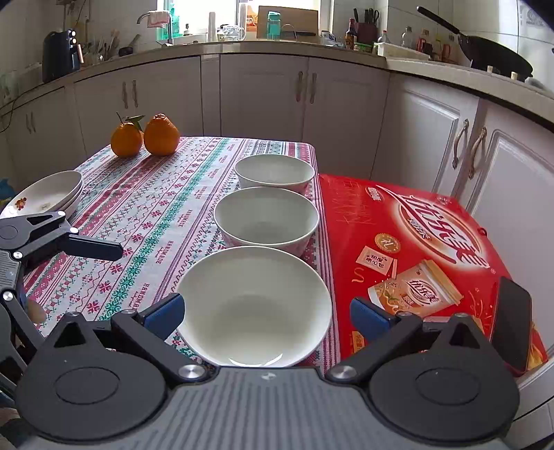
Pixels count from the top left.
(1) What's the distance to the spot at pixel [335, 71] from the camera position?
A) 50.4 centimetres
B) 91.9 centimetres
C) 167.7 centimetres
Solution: B) 91.9 centimetres
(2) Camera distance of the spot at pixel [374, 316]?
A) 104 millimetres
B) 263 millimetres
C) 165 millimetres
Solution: A) 104 millimetres
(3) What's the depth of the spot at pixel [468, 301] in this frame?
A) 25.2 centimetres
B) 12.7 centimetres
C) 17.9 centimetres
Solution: A) 25.2 centimetres
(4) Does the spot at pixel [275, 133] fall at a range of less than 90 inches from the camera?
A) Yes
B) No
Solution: A) Yes
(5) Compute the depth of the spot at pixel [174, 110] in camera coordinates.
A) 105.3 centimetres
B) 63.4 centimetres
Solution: A) 105.3 centimetres
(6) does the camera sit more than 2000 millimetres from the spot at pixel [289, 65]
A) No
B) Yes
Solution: A) No
